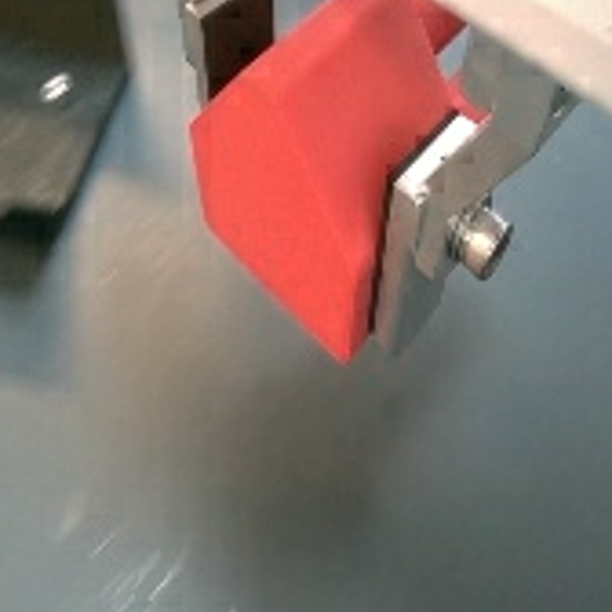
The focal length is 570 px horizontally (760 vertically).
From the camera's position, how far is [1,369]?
20.2cm

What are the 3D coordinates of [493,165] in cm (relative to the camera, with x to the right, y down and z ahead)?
(3.3, -1.9, 10.2)

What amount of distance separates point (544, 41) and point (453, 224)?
41mm

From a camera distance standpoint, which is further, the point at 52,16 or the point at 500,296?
the point at 52,16

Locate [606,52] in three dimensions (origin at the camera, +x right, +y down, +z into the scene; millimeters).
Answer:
(35, -22, 67)

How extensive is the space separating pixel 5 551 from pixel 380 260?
139mm

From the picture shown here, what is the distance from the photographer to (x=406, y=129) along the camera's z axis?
0.410 ft

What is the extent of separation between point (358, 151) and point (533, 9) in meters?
0.051

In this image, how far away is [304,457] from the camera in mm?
195

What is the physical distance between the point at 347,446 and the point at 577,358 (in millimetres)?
94

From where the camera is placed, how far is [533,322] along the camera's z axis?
226mm

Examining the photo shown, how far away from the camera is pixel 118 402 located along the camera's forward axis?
0.654 feet

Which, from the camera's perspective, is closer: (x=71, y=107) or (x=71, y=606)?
(x=71, y=606)

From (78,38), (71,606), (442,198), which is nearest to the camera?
(442,198)

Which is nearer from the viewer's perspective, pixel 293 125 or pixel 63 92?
pixel 293 125

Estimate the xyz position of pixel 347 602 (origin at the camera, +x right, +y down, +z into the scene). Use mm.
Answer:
(13, 69, 174)

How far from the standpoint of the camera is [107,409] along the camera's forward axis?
0.648 ft

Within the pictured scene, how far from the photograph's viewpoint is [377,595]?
0.176m

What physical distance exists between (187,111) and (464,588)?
7.58 inches

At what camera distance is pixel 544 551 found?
185mm

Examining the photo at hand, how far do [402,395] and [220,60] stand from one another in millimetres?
112

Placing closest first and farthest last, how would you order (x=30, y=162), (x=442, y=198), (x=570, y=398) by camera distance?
1. (x=442, y=198)
2. (x=570, y=398)
3. (x=30, y=162)

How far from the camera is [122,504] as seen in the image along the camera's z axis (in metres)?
0.183
